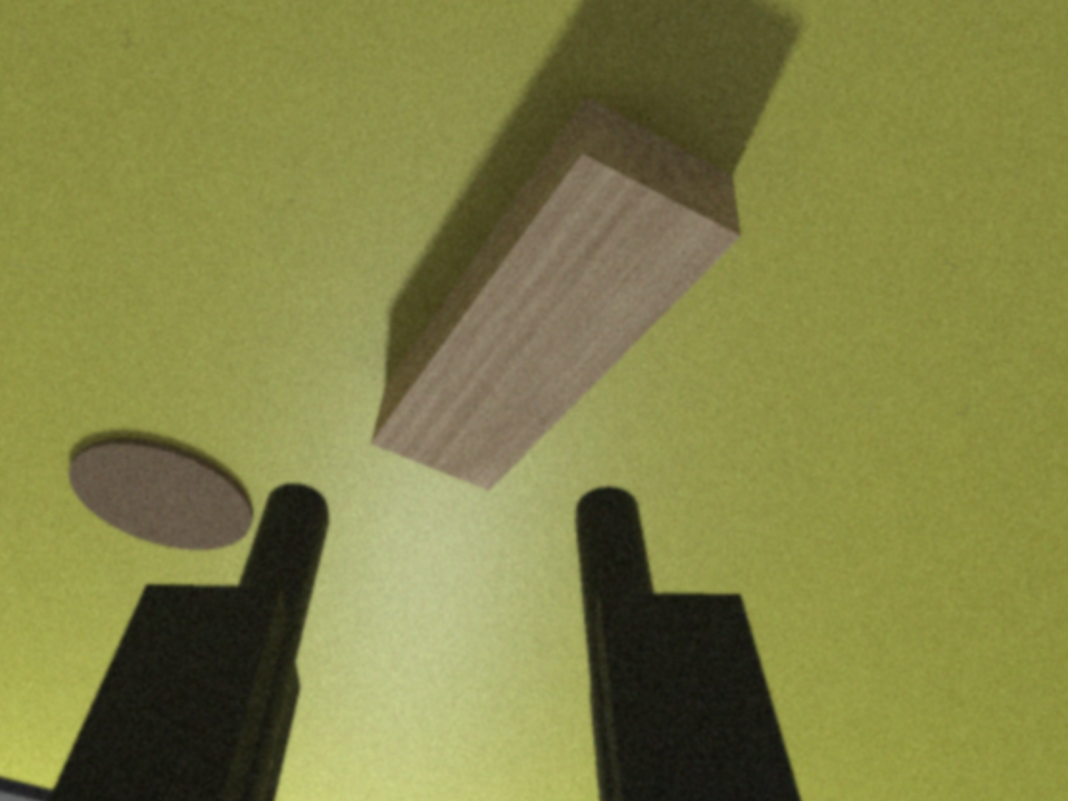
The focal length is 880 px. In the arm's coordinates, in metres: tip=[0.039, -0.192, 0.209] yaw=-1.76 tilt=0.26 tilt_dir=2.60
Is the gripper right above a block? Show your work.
Block: pixel (558, 294)
Where the gripper would land: (512, 129)
Error right in the image ≈ 0.017 m
Error up in the image ≈ -0.039 m
Image right, in the arm's axes = (cos(yaw), sin(yaw)) = (cos(-1.76), sin(-1.76)) = (-0.188, -0.982)
Image up, in the arm's axes = (-sin(yaw), cos(yaw)) = (0.982, -0.188)
Move = error right · image right + error up · image up = 0.017 · (-0.188, -0.982) + (-0.039) · (0.982, -0.188) = (-0.041, -0.009) m
Goal = tip + move = (0.039, -0.192) + (-0.041, -0.009) = (-0.002, -0.201) m
Distance to move = √((-0.041)² + (-0.009)²) = 0.042 m
Lined up (within 0.02 m)? 0.042 ≥ 0.02, so no
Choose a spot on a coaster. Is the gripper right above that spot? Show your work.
Coaster: pixel (162, 494)
Where the gripper would land: (512, 129)
Error right in the image ≈ -0.171 m
Error up in the image ≈ -0.212 m
Image right, in the arm's axes = (cos(yaw), sin(yaw)) = (cos(-1.76), sin(-1.76)) = (-0.188, -0.982)
Image up, in the arm's axes = (-sin(yaw), cos(yaw)) = (0.982, -0.188)
Move = error right · image right + error up · image up = -0.171 · (-0.188, -0.982) + (-0.212) · (0.982, -0.188) = (-0.176, 0.208) m
Goal = tip + move = (0.039, -0.192) + (-0.176, 0.208) = (-0.137, 0.016) m
Distance to move = √((-0.176)² + 0.208²) = 0.272 m
Lined up (within 0.02 m)? 0.272 ≥ 0.02, so no
